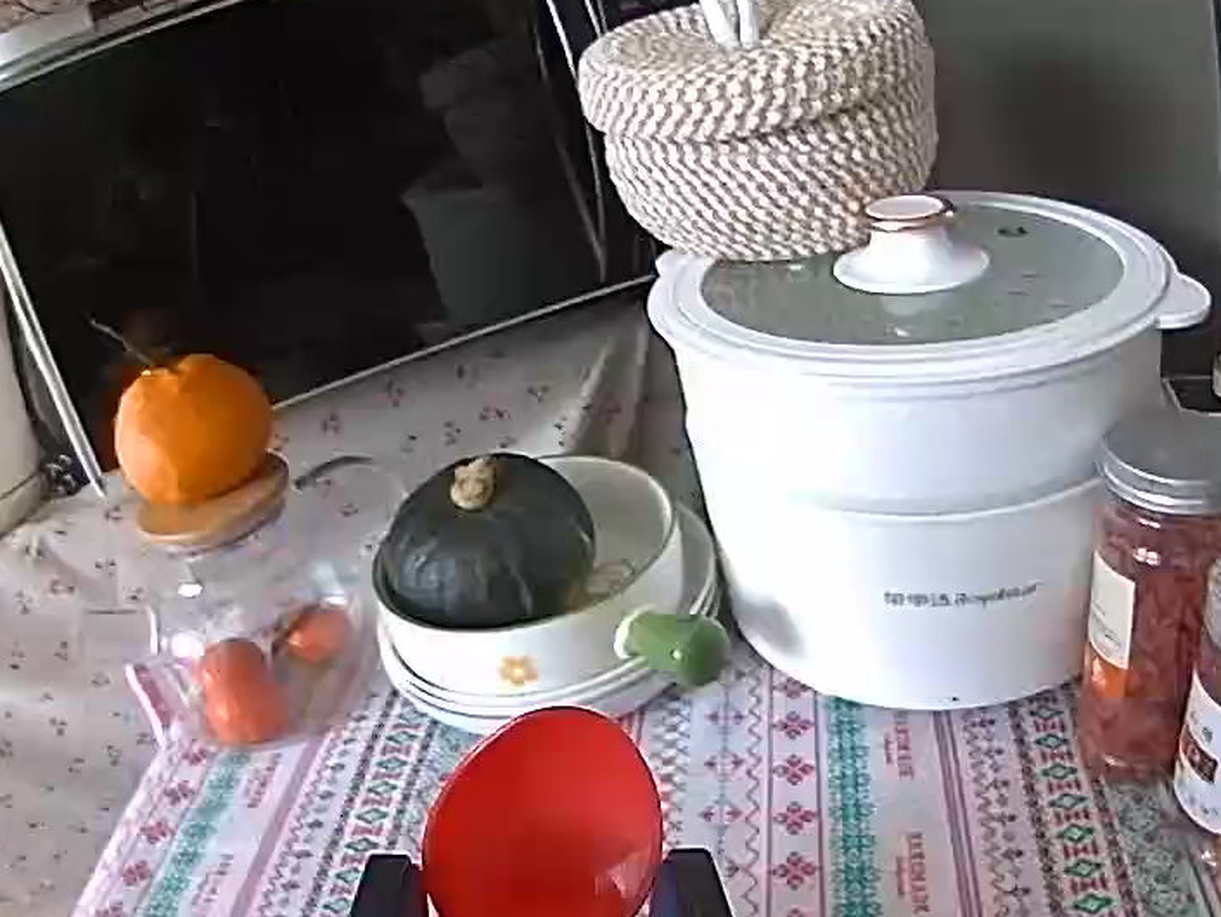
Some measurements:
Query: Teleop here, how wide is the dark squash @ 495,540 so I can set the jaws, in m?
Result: 0.102 metres
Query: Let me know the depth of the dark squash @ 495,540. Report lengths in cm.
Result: 47.6 centimetres or so.
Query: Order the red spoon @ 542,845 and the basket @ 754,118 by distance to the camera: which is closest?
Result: The red spoon is closer to the camera.
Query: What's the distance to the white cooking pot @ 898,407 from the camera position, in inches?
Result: It's roughly 14.1 inches from the lens.
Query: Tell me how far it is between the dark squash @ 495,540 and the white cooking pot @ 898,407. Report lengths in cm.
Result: Around 19.3 centimetres.
